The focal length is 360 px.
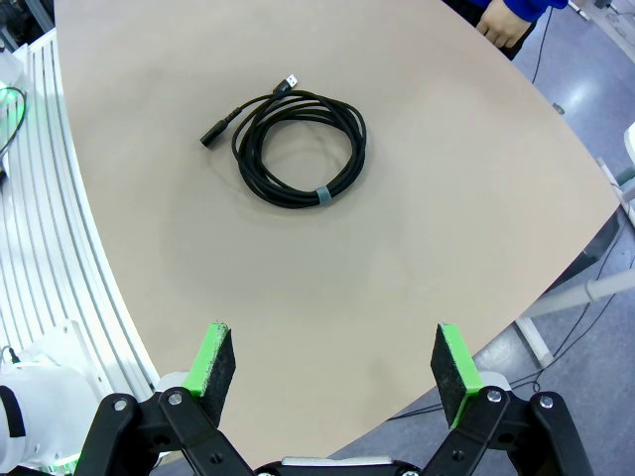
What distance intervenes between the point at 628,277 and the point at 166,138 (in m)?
0.958

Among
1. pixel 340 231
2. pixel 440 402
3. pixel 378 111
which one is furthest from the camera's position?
pixel 440 402

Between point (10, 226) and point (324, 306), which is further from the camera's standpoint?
point (10, 226)

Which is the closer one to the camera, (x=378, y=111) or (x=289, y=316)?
(x=289, y=316)

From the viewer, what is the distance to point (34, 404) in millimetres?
295

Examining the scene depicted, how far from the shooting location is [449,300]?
33.5 cm

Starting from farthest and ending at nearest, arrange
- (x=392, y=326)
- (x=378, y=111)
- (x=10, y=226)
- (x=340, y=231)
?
(x=10, y=226) > (x=378, y=111) > (x=340, y=231) > (x=392, y=326)

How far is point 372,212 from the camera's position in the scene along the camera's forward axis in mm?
359

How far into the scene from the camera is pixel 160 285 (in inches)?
13.09

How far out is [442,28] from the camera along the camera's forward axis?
453mm

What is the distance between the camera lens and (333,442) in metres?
0.295

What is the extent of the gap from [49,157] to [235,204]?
0.484m

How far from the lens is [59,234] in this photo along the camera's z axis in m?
0.498

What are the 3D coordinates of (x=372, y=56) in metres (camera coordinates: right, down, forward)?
(0.071, -0.248, 0.425)

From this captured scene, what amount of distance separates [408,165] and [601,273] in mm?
1467

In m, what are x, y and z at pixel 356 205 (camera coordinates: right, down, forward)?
(0.039, -0.040, 0.361)

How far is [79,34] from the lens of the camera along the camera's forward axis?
0.451m

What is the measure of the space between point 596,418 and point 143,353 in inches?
65.02

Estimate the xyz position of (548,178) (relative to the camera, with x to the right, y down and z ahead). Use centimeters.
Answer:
(28.5, -8.4, 38.1)

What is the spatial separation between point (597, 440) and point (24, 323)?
1911mm

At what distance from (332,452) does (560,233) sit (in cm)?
34.5

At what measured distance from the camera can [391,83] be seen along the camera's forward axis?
41.1 centimetres

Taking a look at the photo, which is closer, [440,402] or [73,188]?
[73,188]
